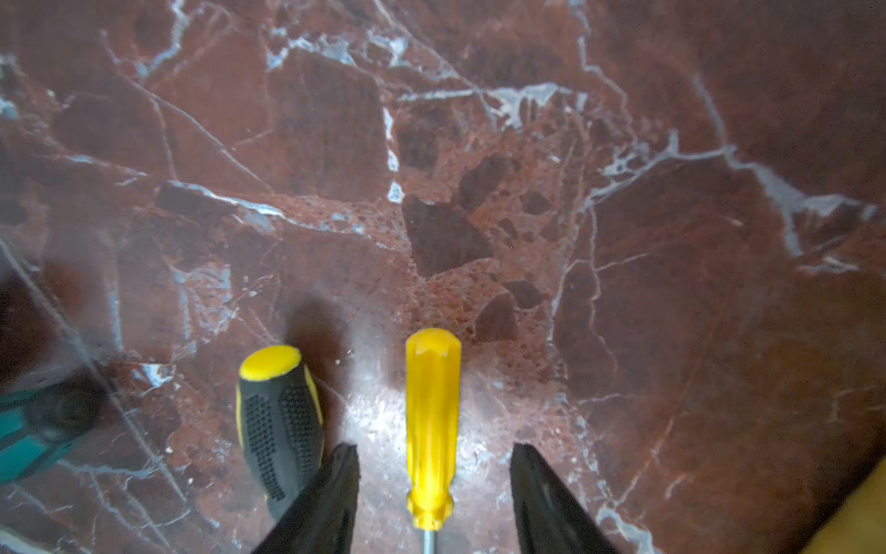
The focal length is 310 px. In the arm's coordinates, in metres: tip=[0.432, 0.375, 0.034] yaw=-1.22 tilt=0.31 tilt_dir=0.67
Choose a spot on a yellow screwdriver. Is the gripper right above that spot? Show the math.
Yellow screwdriver: pixel (433, 422)
Where the gripper would land: (437, 444)
Gap right in the picture ~ -0.001 m
Gap up in the picture ~ 0.008 m
Picture right, in the arm's axes = (cos(yaw), sin(yaw)) = (cos(-1.22), sin(-1.22)) = (0.344, -0.939)
Picture up, in the arm's axes = (-sin(yaw), cos(yaw)) = (0.939, 0.344)
Move = gap right * picture right + gap up * picture up = -0.001 * (0.344, -0.939) + 0.008 * (0.939, 0.344) = (0.007, 0.004) m
New position = tip + move = (0.432, 0.375) + (0.007, 0.004) = (0.439, 0.379) m
Length of the move = sqrt(0.007**2 + 0.004**2) = 0.008 m
Lined up (within 0.02 m)? 0.008 < 0.02, so yes
